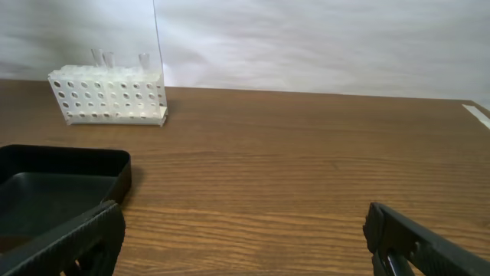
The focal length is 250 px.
I need to know whether the shallow black plastic tray located at (58, 180) is less than 30in from the hand's fingertips. Answer: Yes
